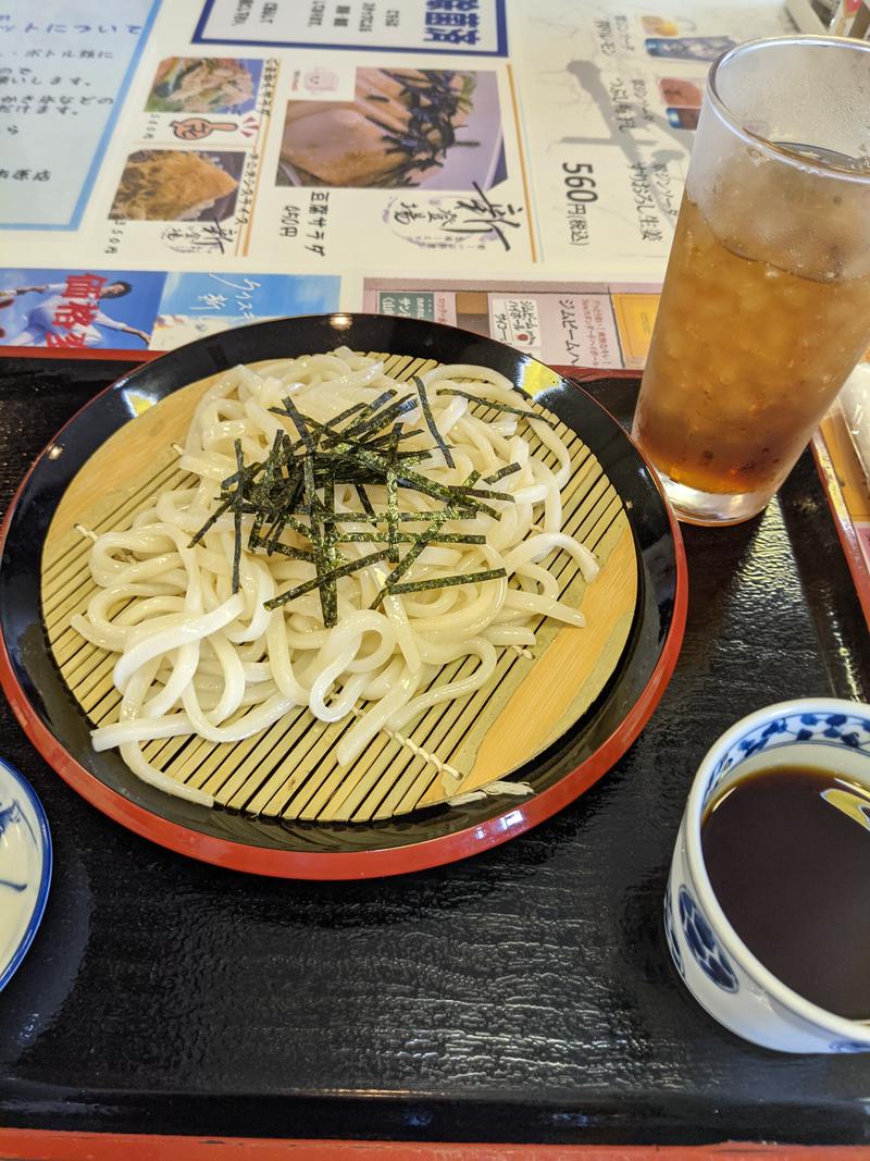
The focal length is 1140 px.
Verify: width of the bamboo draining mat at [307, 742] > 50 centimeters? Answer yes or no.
no

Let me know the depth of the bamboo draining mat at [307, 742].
38.3 centimeters

